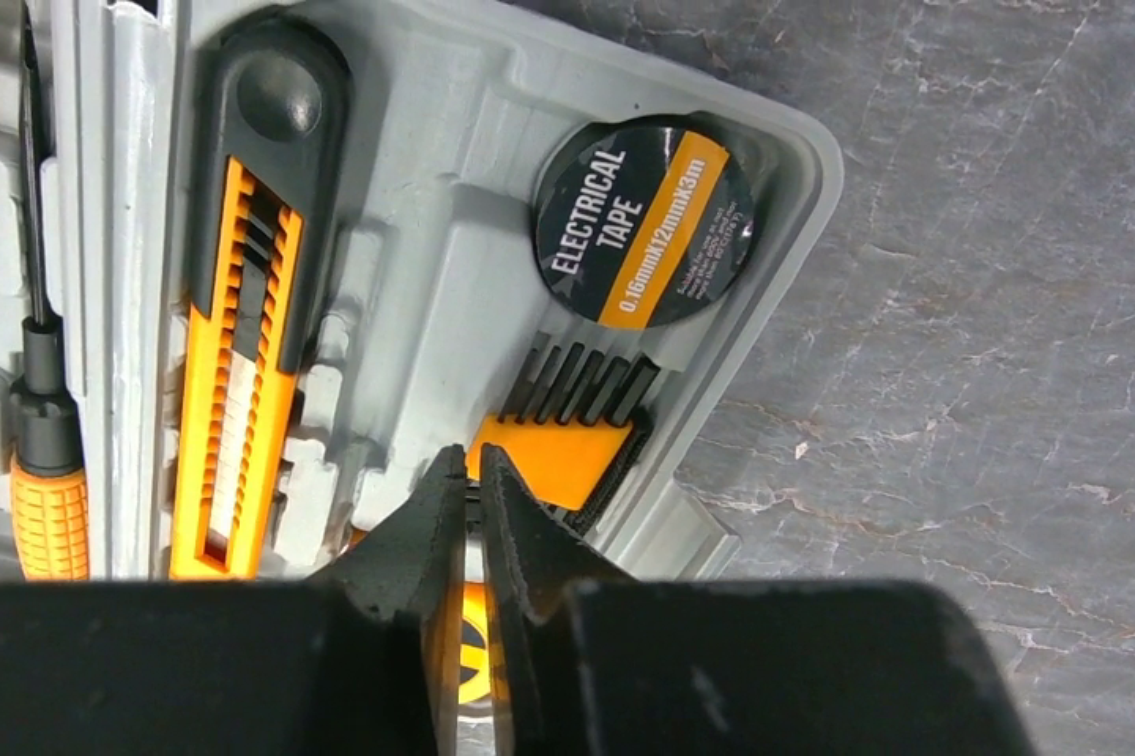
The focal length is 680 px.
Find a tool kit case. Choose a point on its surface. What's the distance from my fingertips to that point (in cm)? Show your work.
Where the fingertips would meet: pixel (473, 459), depth: about 14.9 cm
Tool kit case: pixel (434, 345), depth: about 14.8 cm
Ahead = object depth - fingertip depth = 14.8 - 14.9 = -0.1 cm
Right of the fingertips: about -0.9 cm
Down from the fingertips: about -2.5 cm
Straight-line distance = sqrt(ahead^2 + right^2 + down^2) = sqrt((-0.1)^2 + (-0.9)^2 + (-2.5)^2) = 2.7 cm
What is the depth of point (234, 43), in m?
0.113
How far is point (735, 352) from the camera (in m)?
0.148
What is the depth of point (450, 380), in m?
0.153
